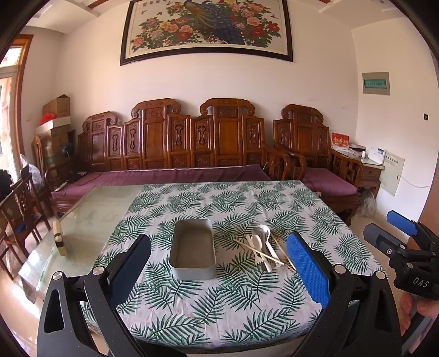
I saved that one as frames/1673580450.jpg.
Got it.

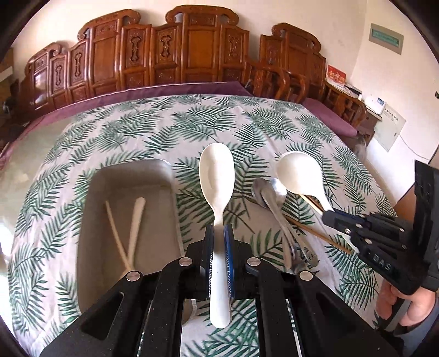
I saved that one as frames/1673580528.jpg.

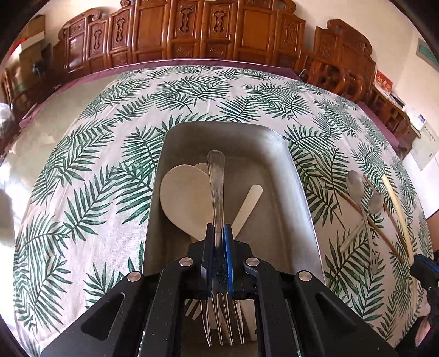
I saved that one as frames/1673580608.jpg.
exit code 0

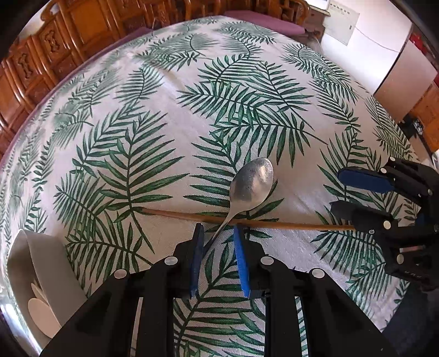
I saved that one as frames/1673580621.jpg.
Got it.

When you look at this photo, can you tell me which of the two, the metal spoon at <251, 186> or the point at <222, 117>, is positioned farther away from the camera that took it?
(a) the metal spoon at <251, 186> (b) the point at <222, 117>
(b)
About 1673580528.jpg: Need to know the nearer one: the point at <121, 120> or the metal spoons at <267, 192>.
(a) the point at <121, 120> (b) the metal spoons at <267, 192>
(b)
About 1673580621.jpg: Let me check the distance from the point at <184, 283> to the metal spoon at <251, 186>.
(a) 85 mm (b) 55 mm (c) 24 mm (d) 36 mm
(a)
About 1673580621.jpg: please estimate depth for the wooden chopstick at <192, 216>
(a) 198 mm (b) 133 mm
(b)
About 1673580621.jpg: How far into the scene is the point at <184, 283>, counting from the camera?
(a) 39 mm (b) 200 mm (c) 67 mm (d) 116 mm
(c)
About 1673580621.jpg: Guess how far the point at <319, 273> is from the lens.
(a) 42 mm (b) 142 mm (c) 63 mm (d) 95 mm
(c)
